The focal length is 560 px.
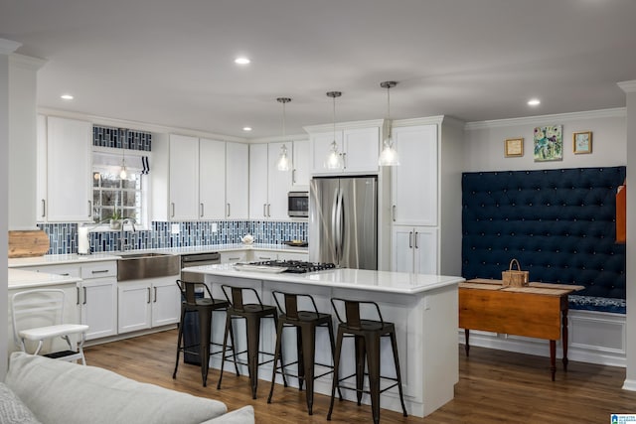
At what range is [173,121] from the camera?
21.4 feet

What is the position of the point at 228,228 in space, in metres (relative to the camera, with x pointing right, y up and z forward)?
(-1.31, -0.25, 8.16)

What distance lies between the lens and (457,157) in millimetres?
6426

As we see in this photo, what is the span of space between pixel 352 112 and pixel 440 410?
124 inches

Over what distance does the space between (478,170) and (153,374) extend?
4139 millimetres

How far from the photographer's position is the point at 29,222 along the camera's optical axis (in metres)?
3.84

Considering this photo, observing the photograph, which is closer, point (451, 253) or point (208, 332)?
point (208, 332)

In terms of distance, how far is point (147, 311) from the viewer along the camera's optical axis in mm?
6309

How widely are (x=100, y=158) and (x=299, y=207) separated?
2.50m

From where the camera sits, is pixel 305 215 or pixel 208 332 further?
pixel 305 215

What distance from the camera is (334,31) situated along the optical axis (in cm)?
324

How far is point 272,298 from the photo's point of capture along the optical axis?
15.5 feet

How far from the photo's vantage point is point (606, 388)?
4.51 m

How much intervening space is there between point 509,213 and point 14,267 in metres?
5.04

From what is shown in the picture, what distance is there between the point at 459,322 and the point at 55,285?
3.55 meters

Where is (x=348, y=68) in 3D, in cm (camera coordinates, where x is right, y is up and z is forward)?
(22, 104, 406)

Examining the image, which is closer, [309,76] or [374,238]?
[309,76]

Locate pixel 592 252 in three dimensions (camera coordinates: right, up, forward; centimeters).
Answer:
(277, -41, 565)

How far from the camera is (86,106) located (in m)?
5.56

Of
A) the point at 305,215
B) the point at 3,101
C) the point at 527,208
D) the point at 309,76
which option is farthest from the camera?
the point at 305,215

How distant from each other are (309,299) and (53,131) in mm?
3299

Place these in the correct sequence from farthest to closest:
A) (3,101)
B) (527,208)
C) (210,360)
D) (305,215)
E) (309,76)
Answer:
(305,215)
(527,208)
(210,360)
(309,76)
(3,101)

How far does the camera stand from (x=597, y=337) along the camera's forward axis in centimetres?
525
